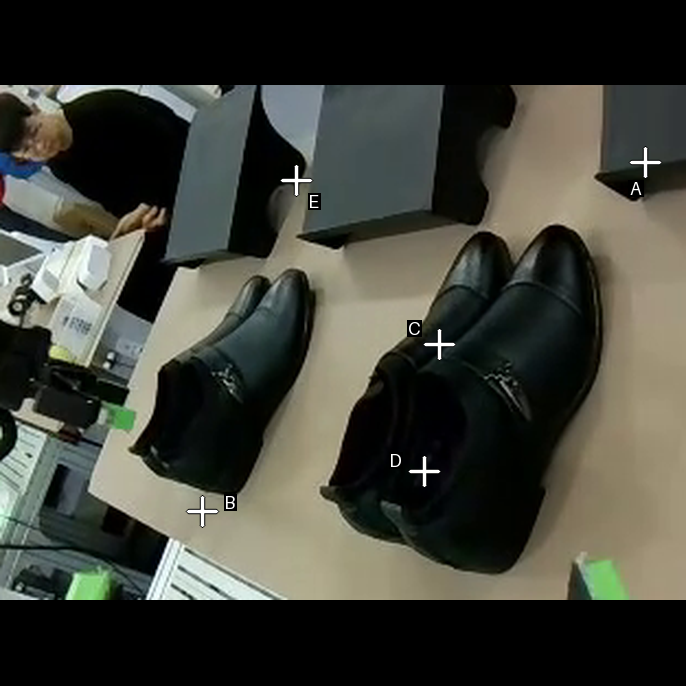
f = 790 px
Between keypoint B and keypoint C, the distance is 0.420 m.
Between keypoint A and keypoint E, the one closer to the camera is keypoint A.
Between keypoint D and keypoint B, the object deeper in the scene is keypoint B.
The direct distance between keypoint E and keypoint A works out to 0.650 m.
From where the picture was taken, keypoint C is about 0.598 m away.
